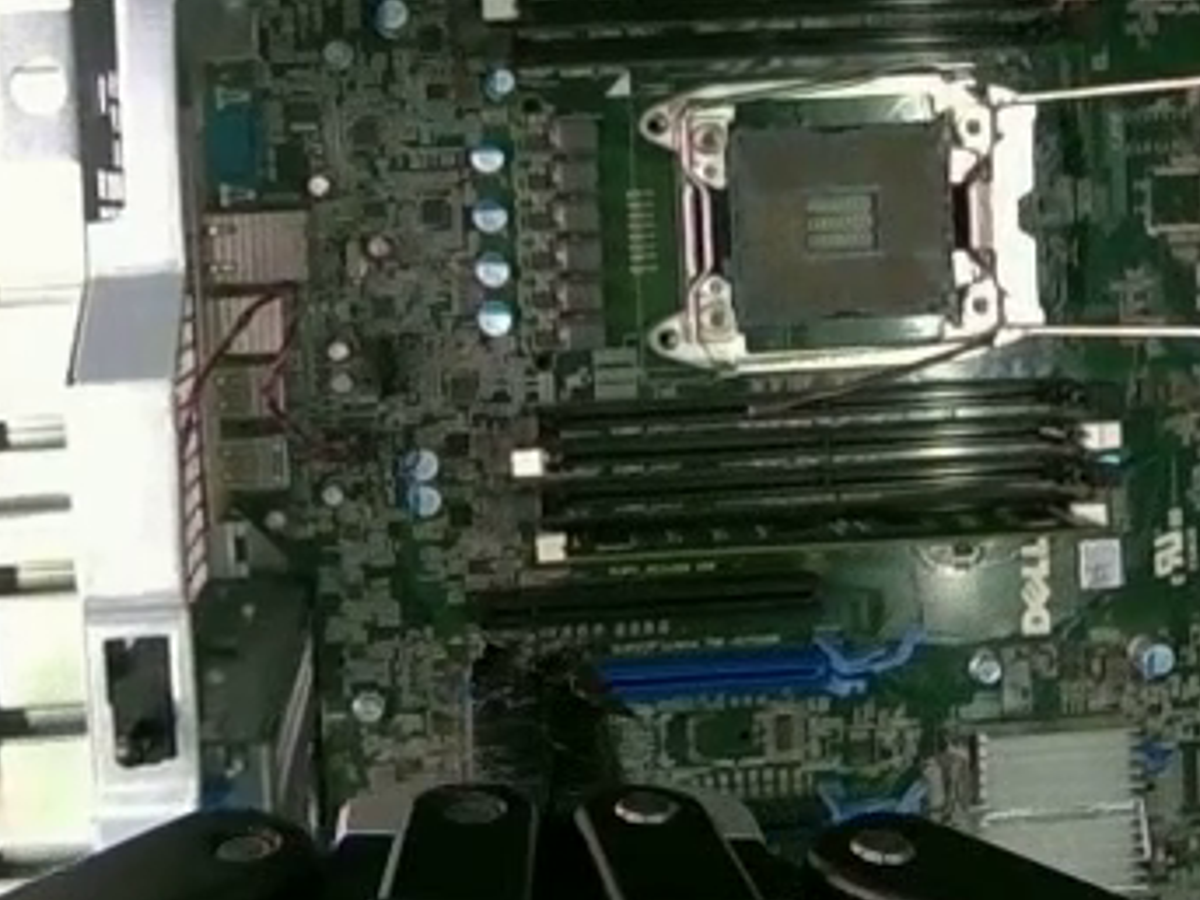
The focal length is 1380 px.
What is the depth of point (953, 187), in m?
0.36
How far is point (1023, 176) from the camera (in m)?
0.35
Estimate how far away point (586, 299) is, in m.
0.36
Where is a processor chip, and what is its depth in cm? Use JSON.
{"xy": [841, 215], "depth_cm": 36.0}
